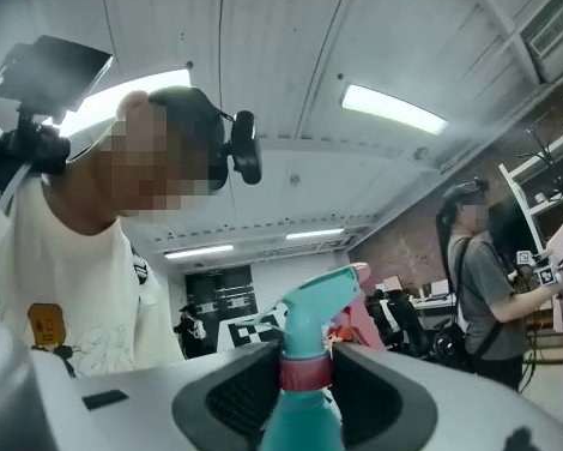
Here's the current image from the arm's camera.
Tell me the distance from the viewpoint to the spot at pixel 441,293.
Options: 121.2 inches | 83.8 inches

83.8 inches

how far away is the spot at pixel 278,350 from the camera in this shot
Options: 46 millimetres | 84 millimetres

84 millimetres

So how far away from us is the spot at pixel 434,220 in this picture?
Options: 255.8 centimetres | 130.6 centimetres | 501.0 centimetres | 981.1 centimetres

255.8 centimetres

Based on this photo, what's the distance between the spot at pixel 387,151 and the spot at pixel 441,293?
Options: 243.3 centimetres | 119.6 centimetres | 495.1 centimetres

243.3 centimetres

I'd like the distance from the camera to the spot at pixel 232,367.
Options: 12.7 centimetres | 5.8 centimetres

5.8 centimetres

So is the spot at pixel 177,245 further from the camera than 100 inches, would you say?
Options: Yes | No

Yes

